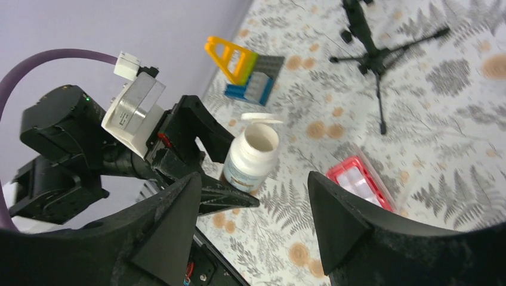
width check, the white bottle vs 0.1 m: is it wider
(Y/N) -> N
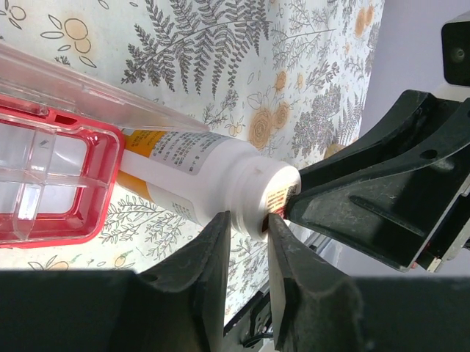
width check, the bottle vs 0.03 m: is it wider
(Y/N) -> Y
